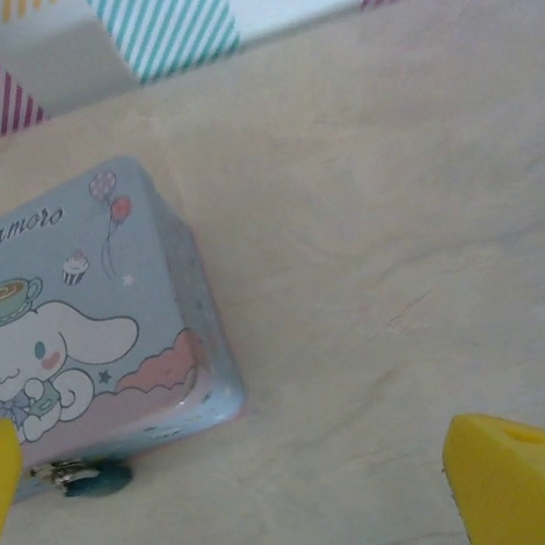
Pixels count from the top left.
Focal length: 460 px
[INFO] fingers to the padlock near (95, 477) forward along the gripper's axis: 3.2 inches
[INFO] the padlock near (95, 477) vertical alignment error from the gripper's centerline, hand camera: Down: 4.4 inches
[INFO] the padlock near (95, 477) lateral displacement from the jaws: Left: 2.5 inches
